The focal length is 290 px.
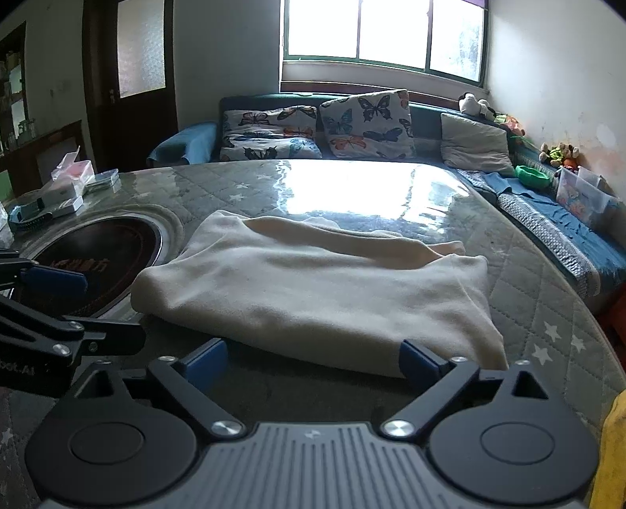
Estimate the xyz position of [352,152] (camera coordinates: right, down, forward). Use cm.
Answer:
(24.5, -63.3, 173.2)

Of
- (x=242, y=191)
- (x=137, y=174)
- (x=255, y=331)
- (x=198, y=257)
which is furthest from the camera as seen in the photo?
(x=137, y=174)

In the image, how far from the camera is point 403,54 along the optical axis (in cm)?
224.7

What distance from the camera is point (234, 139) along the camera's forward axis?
1638mm

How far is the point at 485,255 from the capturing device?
29.8 cm

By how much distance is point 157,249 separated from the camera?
296mm

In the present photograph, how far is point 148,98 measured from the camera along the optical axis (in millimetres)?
1890

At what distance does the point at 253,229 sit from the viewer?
27.7 cm

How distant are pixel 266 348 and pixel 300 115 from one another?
1.841m

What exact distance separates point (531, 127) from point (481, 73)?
0.952 m

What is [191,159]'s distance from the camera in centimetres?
129.7

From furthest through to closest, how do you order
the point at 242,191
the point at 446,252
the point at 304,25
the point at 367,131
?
the point at 304,25 > the point at 367,131 > the point at 242,191 > the point at 446,252

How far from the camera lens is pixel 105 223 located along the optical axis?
0.351 metres

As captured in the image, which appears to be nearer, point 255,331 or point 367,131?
point 255,331

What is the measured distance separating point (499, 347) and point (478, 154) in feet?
6.819

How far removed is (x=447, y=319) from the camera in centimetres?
17.8

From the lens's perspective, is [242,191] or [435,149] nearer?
[242,191]

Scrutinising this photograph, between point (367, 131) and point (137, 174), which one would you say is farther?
point (367, 131)

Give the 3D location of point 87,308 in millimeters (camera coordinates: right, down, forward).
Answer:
(-211, 47, 210)

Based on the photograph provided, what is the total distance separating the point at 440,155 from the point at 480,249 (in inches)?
74.23

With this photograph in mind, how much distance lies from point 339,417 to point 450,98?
301.8 centimetres

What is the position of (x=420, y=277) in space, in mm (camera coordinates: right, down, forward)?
(85, 17, 220)

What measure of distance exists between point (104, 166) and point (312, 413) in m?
2.816
